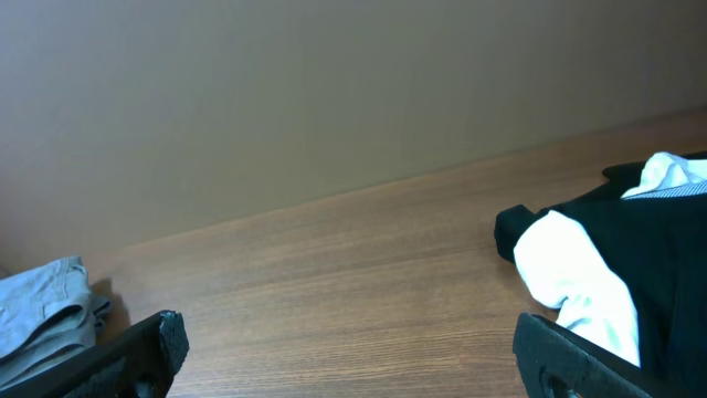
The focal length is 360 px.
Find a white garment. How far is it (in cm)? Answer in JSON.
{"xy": [572, 283], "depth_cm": 28.3}
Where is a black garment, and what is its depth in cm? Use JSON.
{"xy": [646, 232], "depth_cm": 32.0}
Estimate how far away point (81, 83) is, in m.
0.60
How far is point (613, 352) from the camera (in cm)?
23.2
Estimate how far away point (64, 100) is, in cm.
61.9
